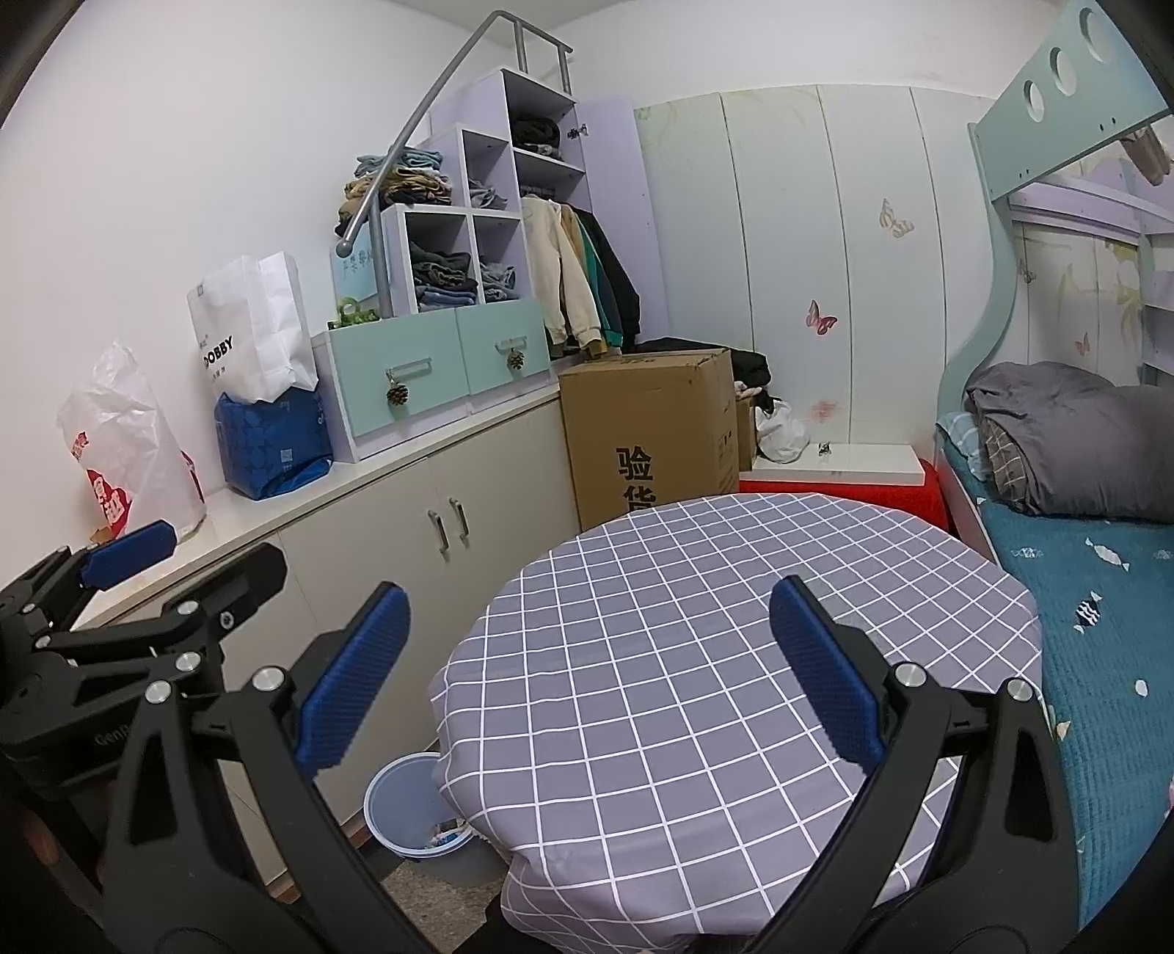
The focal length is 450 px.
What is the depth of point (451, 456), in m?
1.010
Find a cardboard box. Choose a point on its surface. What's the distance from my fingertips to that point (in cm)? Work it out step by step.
Where the fingertips would meet: at (593, 577), depth ≈ 12.9 cm
Cardboard box: at (748, 432), depth ≈ 150.7 cm
Ahead = object depth - fingertip depth = 150.7 - 12.9 = 137.8 cm
Right of the fingertips ≈ 54.8 cm
Down from the fingertips ≈ -10.6 cm
Straight-line distance = sqrt(ahead^2 + right^2 + down^2) = sqrt(137.8^2 + 54.8^2 + (-10.6)^2) = 148.7 cm
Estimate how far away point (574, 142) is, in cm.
161.1
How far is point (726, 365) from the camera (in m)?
1.289
